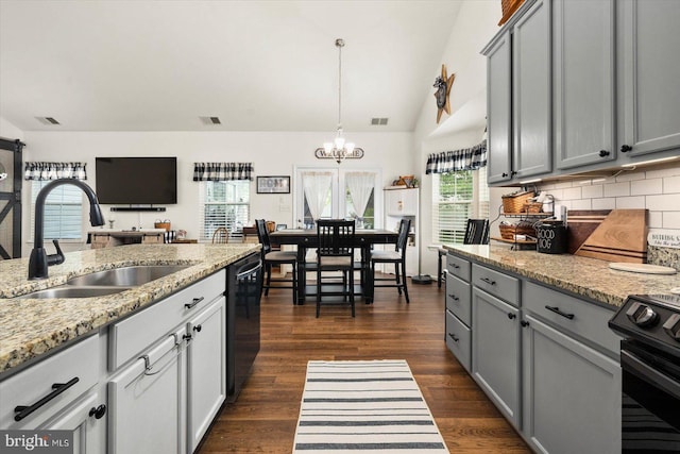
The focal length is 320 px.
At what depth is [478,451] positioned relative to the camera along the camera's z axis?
146cm

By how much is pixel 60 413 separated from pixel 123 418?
0.25 metres

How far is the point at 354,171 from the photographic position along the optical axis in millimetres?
5941

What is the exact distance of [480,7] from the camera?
329 cm

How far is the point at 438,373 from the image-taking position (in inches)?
85.5

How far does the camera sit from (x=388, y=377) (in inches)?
83.2

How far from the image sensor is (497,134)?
223 centimetres

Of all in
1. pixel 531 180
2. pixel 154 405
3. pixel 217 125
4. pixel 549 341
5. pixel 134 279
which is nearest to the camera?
pixel 154 405

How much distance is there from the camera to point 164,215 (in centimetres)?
592

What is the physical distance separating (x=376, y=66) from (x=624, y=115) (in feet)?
12.6

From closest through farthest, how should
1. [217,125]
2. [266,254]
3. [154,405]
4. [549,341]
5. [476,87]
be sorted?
[154,405], [549,341], [476,87], [266,254], [217,125]

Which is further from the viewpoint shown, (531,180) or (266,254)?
(266,254)

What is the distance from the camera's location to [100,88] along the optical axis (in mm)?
4930

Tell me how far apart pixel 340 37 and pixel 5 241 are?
21.8 ft

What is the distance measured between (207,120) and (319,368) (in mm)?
5012

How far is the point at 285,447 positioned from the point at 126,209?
5.97 meters

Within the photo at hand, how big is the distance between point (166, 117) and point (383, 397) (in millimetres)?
5755

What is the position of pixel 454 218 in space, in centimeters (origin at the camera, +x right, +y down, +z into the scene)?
(185, -14, 512)

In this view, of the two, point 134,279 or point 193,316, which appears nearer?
point 193,316

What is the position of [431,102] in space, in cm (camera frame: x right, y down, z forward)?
(145, -196, 496)

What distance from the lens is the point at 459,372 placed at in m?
2.18

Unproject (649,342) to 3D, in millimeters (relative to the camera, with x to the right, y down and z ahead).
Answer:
(742, 277, 756)

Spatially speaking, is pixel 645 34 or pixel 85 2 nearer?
pixel 645 34
